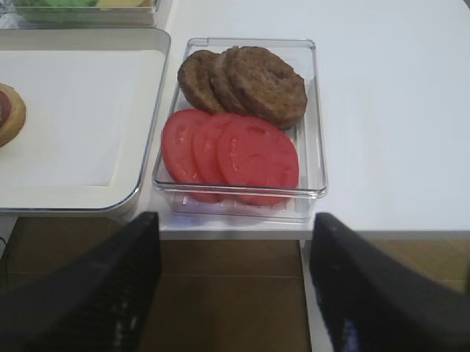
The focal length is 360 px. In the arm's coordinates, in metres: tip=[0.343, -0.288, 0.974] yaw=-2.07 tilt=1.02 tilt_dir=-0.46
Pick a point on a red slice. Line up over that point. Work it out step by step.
Red slice: pixel (257, 155)
Going straight down, the gripper lands at: (248, 337)
Error right in the picture ≈ 0.011 m
Error up in the picture ≈ 0.139 m
Picture right, in the arm's axes = (cos(yaw), sin(yaw)) = (cos(-2.07), sin(-2.07)) = (-0.479, -0.878)
Picture up, in the arm's axes = (-sin(yaw), cos(yaw)) = (0.878, -0.479)
Move = error right × picture right + error up × picture up = 0.011 × (-0.479, -0.878) + 0.139 × (0.878, -0.479) = (0.117, -0.076) m
Goal = tip + move = (0.343, -0.288) + (0.117, -0.076) = (0.460, -0.364) m
Length of the move = √(0.117² + (-0.076)²) = 0.140 m
Lined up to begin with (within 0.02 m)? 0.140 ≥ 0.02, so no
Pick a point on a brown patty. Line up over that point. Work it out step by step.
Brown patty: pixel (193, 73)
Going straight down, the gripper lands at: (248, 337)
Error right in the picture ≈ -0.046 m
Error up in the picture ≈ 0.214 m
Picture right, in the arm's axes = (cos(yaw), sin(yaw)) = (cos(-2.07), sin(-2.07)) = (-0.479, -0.878)
Picture up, in the arm's axes = (-sin(yaw), cos(yaw)) = (0.878, -0.479)
Move = error right × picture right + error up × picture up = -0.046 × (-0.479, -0.878) + 0.214 × (0.878, -0.479) = (0.210, -0.062) m
Goal = tip + move = (0.343, -0.288) + (0.210, -0.062) = (0.553, -0.350) m
Length of the move = √(0.210² + (-0.062)²) = 0.219 m
Lined up to begin with (within 0.02 m)? 0.219 ≥ 0.02, so no
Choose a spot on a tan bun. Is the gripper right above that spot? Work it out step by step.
Tan bun: pixel (13, 124)
Going straight down, the gripper lands at: (248, 337)
Error right in the picture ≈ -0.228 m
Error up in the picture ≈ 0.191 m
Picture right, in the arm's axes = (cos(yaw), sin(yaw)) = (cos(-2.07), sin(-2.07)) = (-0.479, -0.878)
Picture up, in the arm's axes = (-sin(yaw), cos(yaw)) = (0.878, -0.479)
Move = error right × picture right + error up × picture up = -0.228 × (-0.479, -0.878) + 0.191 × (0.878, -0.479) = (0.277, 0.109) m
Goal = tip + move = (0.343, -0.288) + (0.277, 0.109) = (0.620, -0.179) m
Length of the move = √(0.277² + 0.109²) = 0.298 m
Lined up (within 0.02 m)? 0.298 ≥ 0.02, so no
